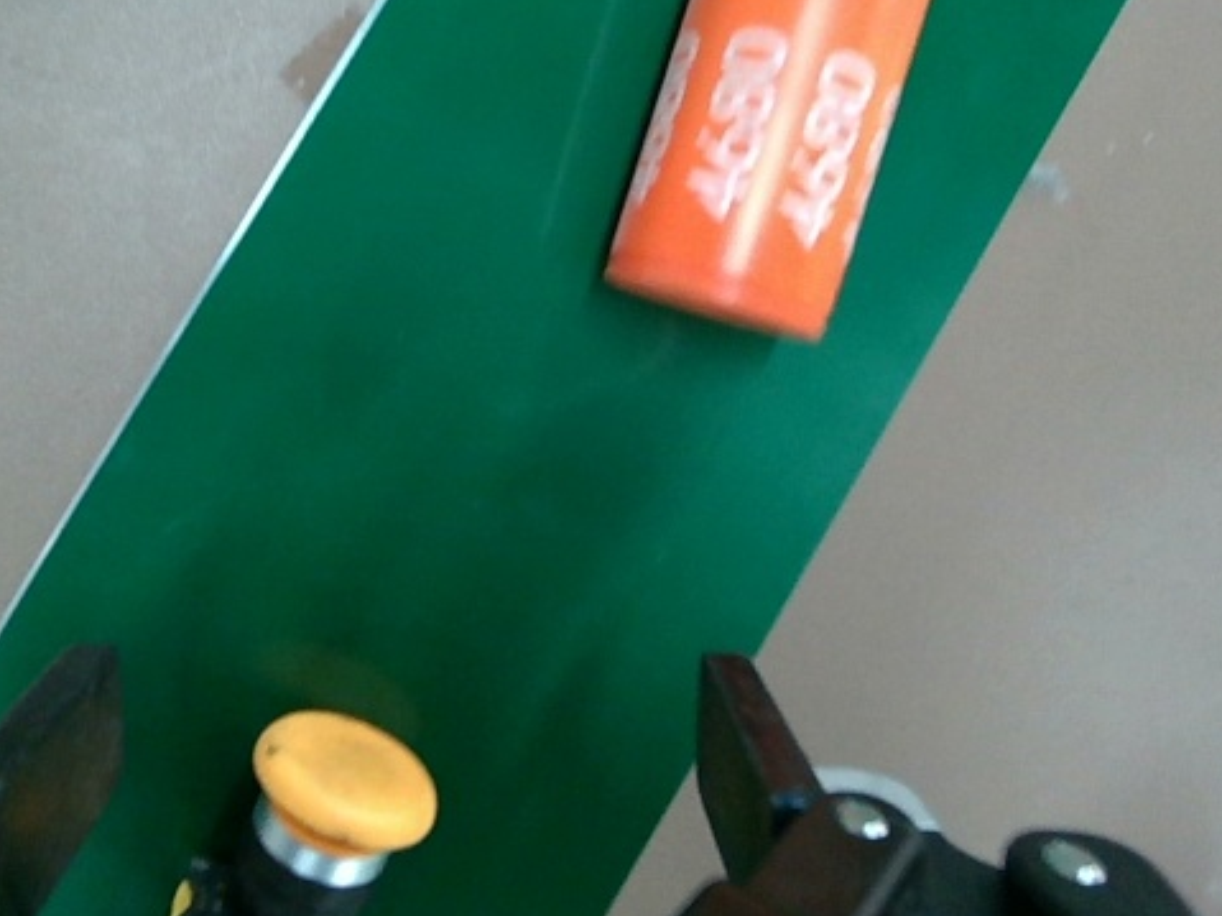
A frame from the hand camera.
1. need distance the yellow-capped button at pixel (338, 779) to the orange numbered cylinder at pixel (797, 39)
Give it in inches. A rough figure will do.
7
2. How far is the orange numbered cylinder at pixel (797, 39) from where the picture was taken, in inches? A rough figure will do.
7
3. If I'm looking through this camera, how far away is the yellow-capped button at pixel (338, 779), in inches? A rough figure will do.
7
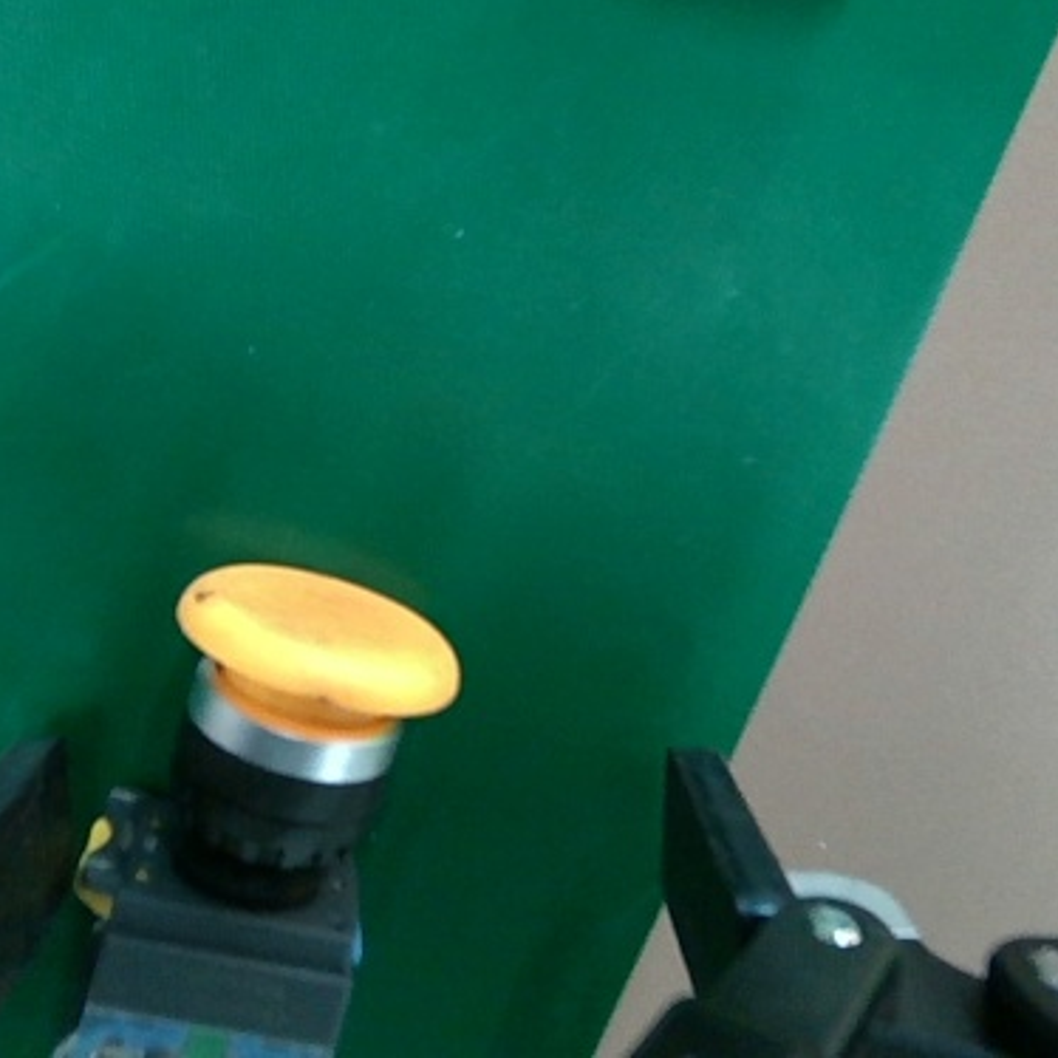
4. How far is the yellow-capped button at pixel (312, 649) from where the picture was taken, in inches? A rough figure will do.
5
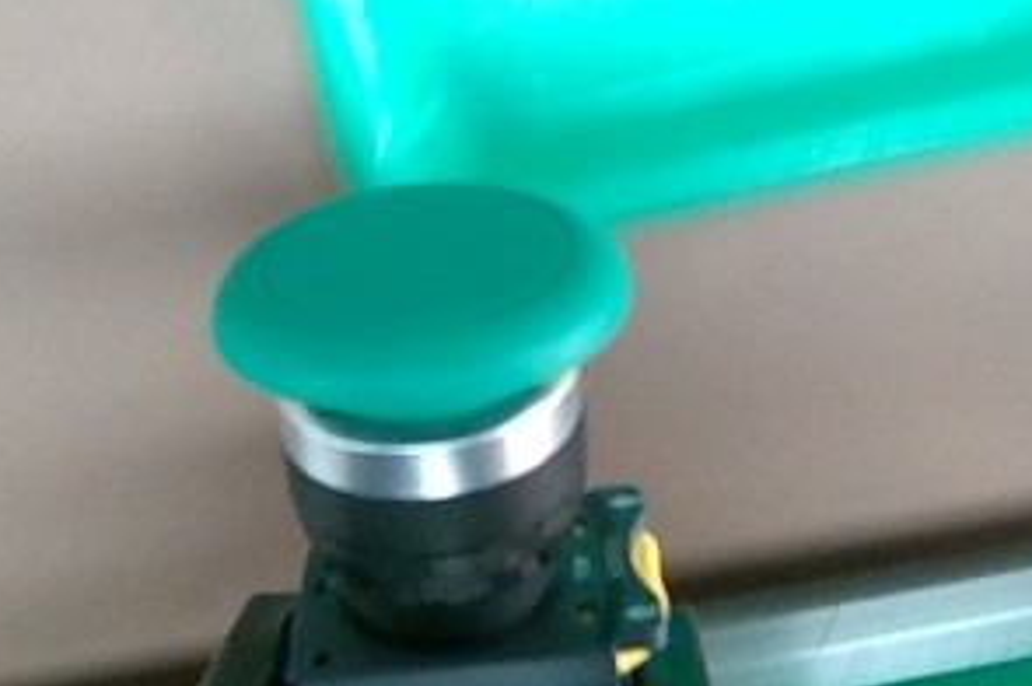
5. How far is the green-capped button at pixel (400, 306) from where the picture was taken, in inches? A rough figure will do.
5
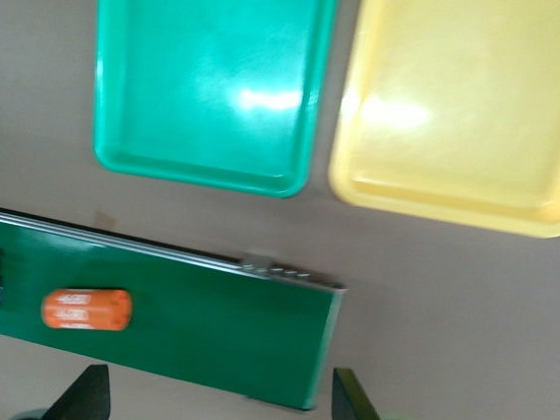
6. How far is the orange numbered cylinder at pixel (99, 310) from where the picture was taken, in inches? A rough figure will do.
16
